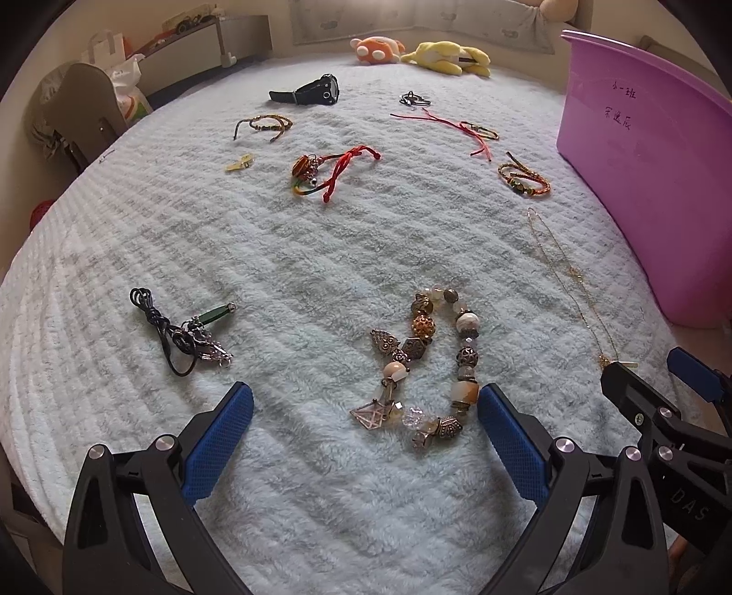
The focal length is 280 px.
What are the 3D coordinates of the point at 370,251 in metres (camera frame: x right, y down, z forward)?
(0.002, -0.031, 0.158)

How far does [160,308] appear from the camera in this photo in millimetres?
137

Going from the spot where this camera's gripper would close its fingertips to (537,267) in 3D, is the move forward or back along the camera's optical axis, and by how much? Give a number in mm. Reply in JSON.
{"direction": "forward", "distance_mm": 22}

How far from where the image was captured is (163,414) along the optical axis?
0.335 feet

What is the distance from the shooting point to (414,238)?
162 millimetres

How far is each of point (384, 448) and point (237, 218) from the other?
0.171m

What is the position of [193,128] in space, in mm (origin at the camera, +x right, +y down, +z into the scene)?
(-291, -298, 334)

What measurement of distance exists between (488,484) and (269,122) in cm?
42.0

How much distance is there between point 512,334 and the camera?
0.127 metres

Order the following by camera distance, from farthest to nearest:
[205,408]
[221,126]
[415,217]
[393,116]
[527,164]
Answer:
[221,126], [393,116], [527,164], [415,217], [205,408]

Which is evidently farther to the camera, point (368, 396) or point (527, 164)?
point (527, 164)

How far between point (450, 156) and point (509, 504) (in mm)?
259

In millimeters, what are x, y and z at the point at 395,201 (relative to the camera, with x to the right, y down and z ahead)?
(20, -72, 183)

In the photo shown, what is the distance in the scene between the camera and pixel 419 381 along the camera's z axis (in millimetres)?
116

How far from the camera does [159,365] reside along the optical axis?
0.116m

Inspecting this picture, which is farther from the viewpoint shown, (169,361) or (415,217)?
(415,217)

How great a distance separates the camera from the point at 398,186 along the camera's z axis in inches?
7.59

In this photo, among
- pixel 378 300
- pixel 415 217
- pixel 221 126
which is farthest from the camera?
pixel 221 126

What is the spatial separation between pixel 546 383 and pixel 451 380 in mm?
50

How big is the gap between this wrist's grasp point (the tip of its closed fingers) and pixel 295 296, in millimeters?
55

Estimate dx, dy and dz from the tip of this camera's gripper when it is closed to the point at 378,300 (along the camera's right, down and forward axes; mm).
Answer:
(6, -37, 9)

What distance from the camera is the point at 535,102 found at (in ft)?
1.490

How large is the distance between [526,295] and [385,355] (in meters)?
0.089

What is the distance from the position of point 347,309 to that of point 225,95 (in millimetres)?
671

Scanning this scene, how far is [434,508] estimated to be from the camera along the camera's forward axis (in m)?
0.084

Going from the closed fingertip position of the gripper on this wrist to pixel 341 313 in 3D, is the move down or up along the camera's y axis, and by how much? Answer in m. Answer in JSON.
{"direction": "up", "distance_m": 0.031}

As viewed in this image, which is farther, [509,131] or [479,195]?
[509,131]
